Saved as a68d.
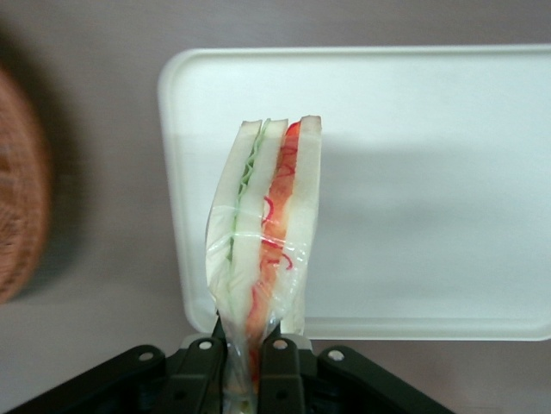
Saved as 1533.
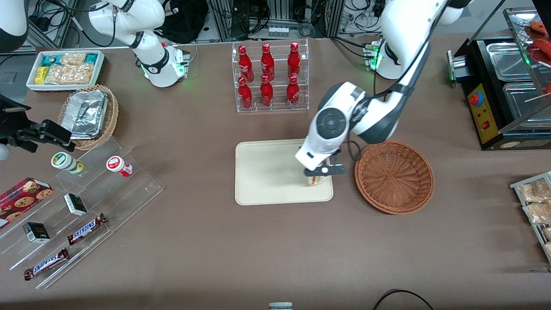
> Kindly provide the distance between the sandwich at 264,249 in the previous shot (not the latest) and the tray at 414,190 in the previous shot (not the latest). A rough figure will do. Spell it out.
Twenty-one centimetres.
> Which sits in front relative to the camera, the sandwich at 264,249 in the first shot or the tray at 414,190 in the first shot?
The sandwich.
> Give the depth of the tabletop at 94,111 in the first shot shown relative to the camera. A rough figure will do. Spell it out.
Twenty-eight centimetres.
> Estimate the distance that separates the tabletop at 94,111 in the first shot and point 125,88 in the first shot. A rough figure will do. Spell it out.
Three centimetres.
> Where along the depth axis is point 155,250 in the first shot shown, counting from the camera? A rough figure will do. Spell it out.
Thirty-two centimetres.
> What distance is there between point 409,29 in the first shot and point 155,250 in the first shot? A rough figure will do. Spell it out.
Twenty-nine centimetres.
